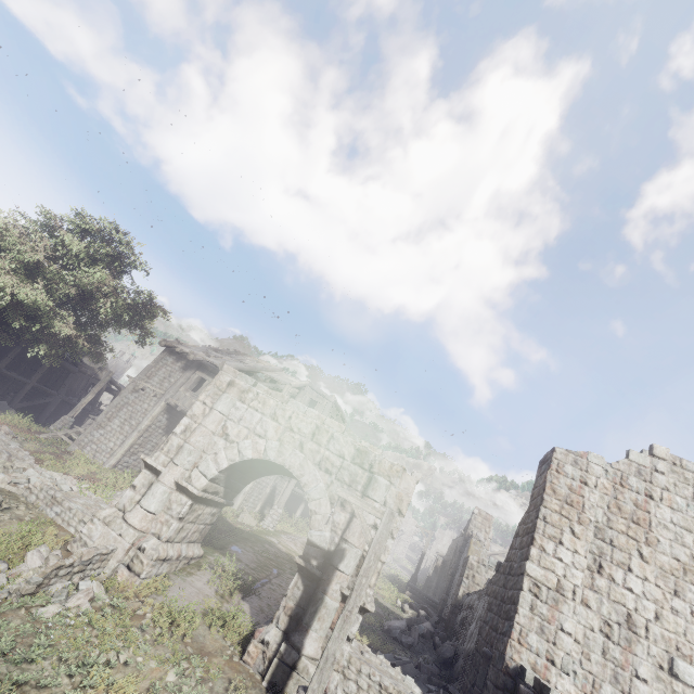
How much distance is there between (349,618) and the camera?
6969 millimetres

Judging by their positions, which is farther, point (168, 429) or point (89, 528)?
point (168, 429)

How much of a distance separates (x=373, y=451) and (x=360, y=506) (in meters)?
2.70

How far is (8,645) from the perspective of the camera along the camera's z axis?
6035 mm

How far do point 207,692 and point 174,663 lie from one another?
0.96m

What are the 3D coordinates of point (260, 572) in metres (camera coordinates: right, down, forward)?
(-3.23, 8.43, 13.00)

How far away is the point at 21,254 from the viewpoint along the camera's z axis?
17.2 meters

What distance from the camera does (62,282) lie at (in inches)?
821

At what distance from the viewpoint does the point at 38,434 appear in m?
19.8

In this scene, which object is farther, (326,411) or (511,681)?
(326,411)

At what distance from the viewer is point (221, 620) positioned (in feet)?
29.7

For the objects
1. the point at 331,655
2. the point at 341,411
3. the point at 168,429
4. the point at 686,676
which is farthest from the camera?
the point at 341,411

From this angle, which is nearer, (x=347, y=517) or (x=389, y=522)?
(x=389, y=522)

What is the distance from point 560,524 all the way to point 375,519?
4935 millimetres

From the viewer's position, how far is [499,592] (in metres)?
11.8

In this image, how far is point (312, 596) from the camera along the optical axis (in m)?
8.77

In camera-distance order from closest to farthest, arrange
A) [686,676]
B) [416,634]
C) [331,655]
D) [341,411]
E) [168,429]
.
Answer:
[331,655], [686,676], [416,634], [168,429], [341,411]

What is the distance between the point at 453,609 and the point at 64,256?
95.6 ft

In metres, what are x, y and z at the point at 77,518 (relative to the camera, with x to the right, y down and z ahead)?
(-8.15, 5.20, 10.49)

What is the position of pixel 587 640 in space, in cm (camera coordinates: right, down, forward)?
(576, 703, 832)

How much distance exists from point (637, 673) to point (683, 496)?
459 cm

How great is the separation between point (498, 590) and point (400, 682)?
4710mm

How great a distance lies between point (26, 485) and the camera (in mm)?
11508
